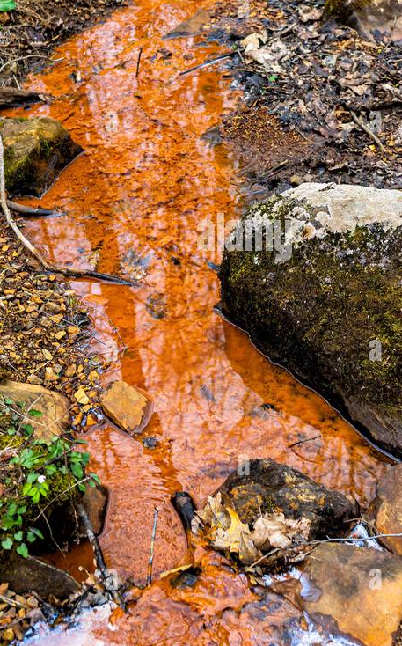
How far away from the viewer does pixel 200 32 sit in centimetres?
703

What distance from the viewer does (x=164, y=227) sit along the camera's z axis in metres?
5.22

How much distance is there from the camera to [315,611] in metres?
3.35

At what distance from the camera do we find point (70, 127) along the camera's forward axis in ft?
19.9

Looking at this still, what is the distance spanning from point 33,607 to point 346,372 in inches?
73.8

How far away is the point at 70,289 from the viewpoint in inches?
191

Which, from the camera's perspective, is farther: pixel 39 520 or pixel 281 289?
pixel 281 289

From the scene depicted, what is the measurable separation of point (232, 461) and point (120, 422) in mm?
632

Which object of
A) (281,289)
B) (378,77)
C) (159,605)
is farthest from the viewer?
(378,77)

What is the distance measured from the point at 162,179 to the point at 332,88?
1.76 meters

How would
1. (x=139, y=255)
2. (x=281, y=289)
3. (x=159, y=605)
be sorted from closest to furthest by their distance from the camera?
(x=159, y=605) → (x=281, y=289) → (x=139, y=255)

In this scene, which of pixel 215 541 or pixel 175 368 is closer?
pixel 215 541

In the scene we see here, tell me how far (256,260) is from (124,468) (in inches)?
54.3

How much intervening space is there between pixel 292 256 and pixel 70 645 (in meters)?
2.24

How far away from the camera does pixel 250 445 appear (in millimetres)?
4023

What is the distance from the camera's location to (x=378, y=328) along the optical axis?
399 cm

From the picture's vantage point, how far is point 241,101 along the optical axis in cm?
621

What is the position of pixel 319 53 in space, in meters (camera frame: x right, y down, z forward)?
(1.04, -2.37, 6.58)

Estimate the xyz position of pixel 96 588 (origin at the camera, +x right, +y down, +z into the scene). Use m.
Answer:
(-0.45, 1.16, 3.47)

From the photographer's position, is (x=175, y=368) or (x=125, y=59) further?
(x=125, y=59)

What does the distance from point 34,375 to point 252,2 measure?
4.81 metres

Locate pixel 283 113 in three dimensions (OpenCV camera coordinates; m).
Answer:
(0.66, -1.68, 6.04)

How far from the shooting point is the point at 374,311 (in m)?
4.03
